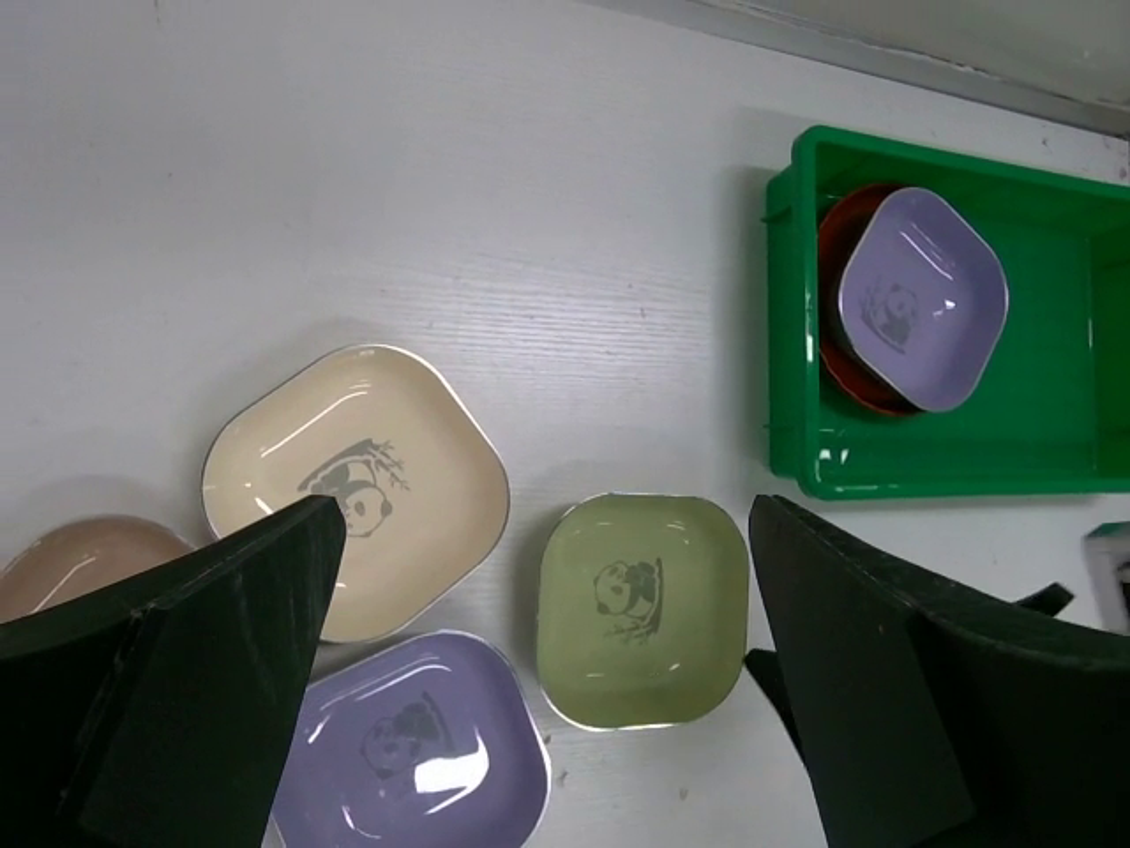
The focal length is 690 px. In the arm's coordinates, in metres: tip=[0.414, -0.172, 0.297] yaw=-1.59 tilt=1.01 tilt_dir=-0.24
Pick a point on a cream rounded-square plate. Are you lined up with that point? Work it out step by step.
Cream rounded-square plate: pixel (354, 484)
Going straight down, the gripper lands at: (403, 499)
Gap right in the picture ≈ -0.028 m
Gap up in the picture ≈ 0.008 m
Picture right, in the arm's axes = (cos(yaw), sin(yaw)) = (cos(-1.59), sin(-1.59)) = (-0.019, -1.000)
Picture up, in the arm's axes = (-sin(yaw), cos(yaw)) = (1.000, -0.019)
Move = gap right × picture right + gap up × picture up = -0.028 × (-0.019, -1.000) + 0.008 × (1.000, -0.019) = (0.009, 0.028) m
Goal = tip + move = (0.414, -0.172) + (0.009, 0.028) = (0.423, -0.144) m
Length of the move = √(0.009² + 0.028²) = 0.029 m
Lined up (within 0.02 m)? 0.029 ≥ 0.02, so no
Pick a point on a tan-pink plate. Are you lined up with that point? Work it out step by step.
Tan-pink plate: pixel (69, 557)
Going straight down, the gripper lands at: (403, 499)
Gap right in the picture ≈ -0.163 m
Gap up in the picture ≈ -0.028 m
Picture right, in the arm's axes = (cos(yaw), sin(yaw)) = (cos(-1.59), sin(-1.59)) = (-0.019, -1.000)
Picture up, in the arm's axes = (-sin(yaw), cos(yaw)) = (1.000, -0.019)
Move = gap right × picture right + gap up × picture up = -0.163 × (-0.019, -1.000) + (-0.028) × (1.000, -0.019) = (-0.025, 0.164) m
Goal = tip + move = (0.414, -0.172) + (-0.025, 0.164) = (0.389, -0.008) m
Length of the move = √((-0.025)² + 0.164²) = 0.166 m
Lined up (within 0.02 m)? 0.166 ≥ 0.02, so no
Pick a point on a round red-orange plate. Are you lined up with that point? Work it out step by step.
Round red-orange plate: pixel (830, 334)
Going straight down, the gripper lands at: (403, 499)
Gap right in the picture ≈ 0.277 m
Gap up in the picture ≈ 0.109 m
Picture right, in the arm's axes = (cos(yaw), sin(yaw)) = (cos(-1.59), sin(-1.59)) = (-0.019, -1.000)
Picture up, in the arm's axes = (-sin(yaw), cos(yaw)) = (1.000, -0.019)
Move = gap right × picture right + gap up × picture up = 0.277 × (-0.019, -1.000) + 0.109 × (1.000, -0.019) = (0.104, -0.279) m
Goal = tip + move = (0.414, -0.172) + (0.104, -0.279) = (0.518, -0.451) m
Length of the move = √(0.104² + (-0.279)²) = 0.298 m
Lined up (within 0.02 m)? 0.298 ≥ 0.02, so no
